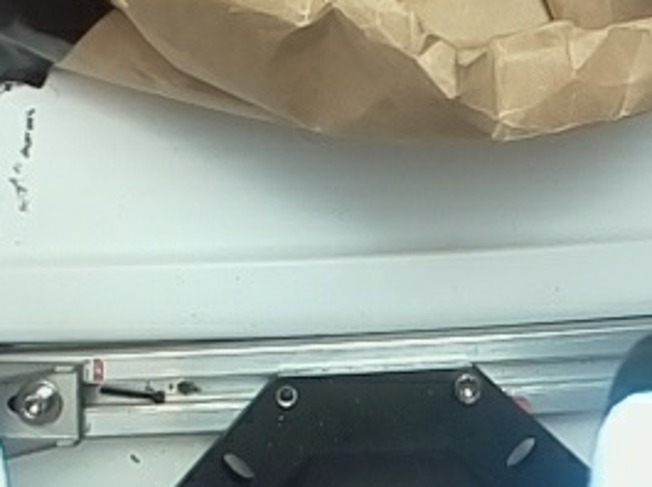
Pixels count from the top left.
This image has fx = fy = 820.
Tell me the distance from the viewpoint to the white worktop seen at (387, 207). In millimetres, please. Answer: 284 mm.
So how far away from us is the surface at (153, 466) in this picture (millimetres)? Answer: 285 mm.
Please report the distance between the lens and the surface at (247, 35). In millimetres, please. Answer: 183 mm.
Along the viewing direction, how far away is the surface at (488, 20) (millimetres)? Answer: 285 mm.
Depth of the surface at (75, 382) from the viewer (millimetres)? Answer: 278 mm.
Estimate the camera's range to the surface at (572, 82). In millimetres, please. Answer: 182 mm.
